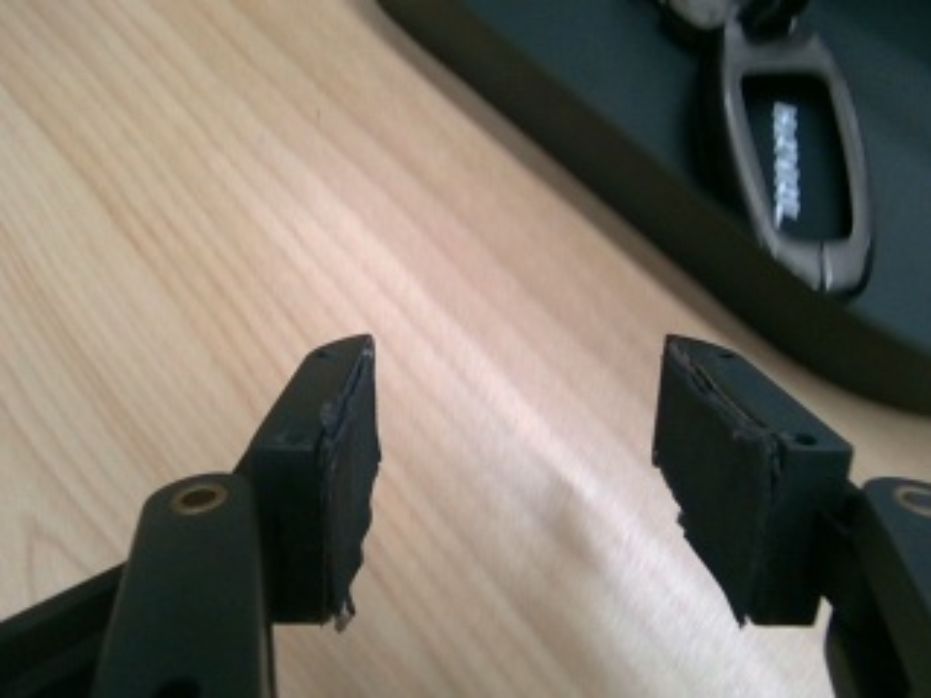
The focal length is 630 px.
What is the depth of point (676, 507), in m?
0.147
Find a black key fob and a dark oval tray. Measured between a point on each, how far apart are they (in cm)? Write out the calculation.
Black key fob: at (781, 149), depth ≈ 17.5 cm
Dark oval tray: at (548, 45), depth ≈ 20.4 cm
Difference in the image plane ≈ 7.5 cm
Depth difference = 20.4 − 17.5 = 2.9 cm
Total distance = √(difference in the image plane² + depth difference²) = √(7.5² + 2.9²) = 8.0 cm
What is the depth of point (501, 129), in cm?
19.2
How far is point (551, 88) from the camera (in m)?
0.167
